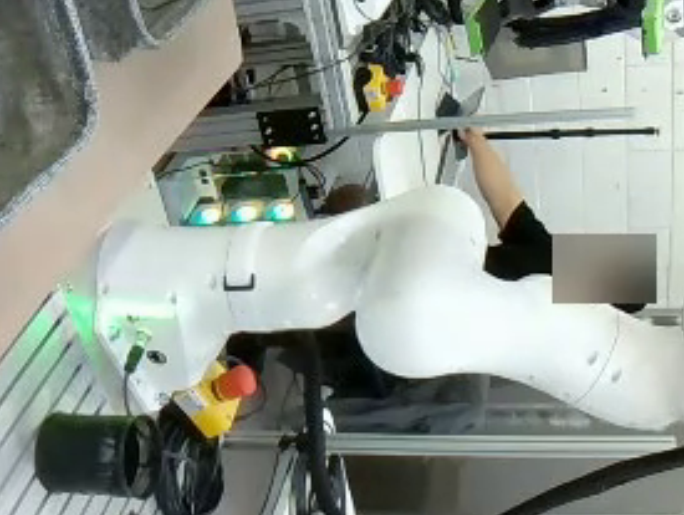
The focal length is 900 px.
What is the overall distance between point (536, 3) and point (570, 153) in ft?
9.593

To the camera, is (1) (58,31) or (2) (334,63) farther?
(2) (334,63)

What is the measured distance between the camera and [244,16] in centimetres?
194.6

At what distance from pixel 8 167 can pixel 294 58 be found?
150.7 centimetres

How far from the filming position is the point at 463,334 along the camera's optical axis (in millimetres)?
801

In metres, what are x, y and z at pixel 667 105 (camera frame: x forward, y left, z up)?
(3.148, -1.189, 0.569)

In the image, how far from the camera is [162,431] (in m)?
1.048

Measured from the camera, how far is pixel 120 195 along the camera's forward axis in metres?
0.722

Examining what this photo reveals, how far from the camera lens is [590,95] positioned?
318.0 cm

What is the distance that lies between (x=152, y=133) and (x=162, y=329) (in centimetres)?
23.9

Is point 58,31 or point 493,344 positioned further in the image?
point 493,344

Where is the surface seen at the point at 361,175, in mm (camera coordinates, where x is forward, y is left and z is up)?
(2128, -47, 194)

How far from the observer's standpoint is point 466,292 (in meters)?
0.803

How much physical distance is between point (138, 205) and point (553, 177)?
2.621 meters

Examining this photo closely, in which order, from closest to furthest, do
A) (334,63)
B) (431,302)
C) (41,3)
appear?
1. (41,3)
2. (431,302)
3. (334,63)

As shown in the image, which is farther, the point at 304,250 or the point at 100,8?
the point at 304,250

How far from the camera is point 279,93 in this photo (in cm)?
200.8

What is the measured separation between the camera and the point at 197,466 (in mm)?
1112

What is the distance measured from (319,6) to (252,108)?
30.4 centimetres

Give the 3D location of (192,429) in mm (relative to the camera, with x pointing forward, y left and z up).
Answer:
(1092, 185, -210)

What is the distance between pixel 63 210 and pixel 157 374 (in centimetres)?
37.2

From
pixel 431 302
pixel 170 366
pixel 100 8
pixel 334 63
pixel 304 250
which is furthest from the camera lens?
pixel 334 63

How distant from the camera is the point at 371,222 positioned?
35.03 inches
